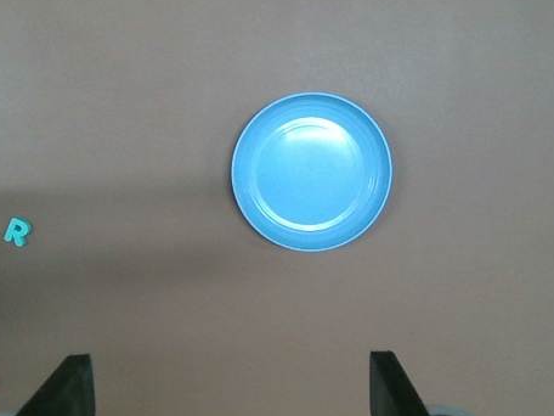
The blue plate at pixel [310, 173] sits 0.602 m from the camera.
The distance from the camera to the surface at [304, 21] is 0.574 m.
The surface at [102, 45] appears at a camera distance of 0.575 m.
The actual distance between the surface at [119, 260] and the blue plate at pixel [310, 173] is close to 0.278 m.
Seen from the camera, the surface at [346, 270] lies at a depth of 0.629 m.
From the lens, the surface at [344, 380] is about 0.656 m away.
The surface at [249, 325] lies at roughly 0.641 m from the camera.
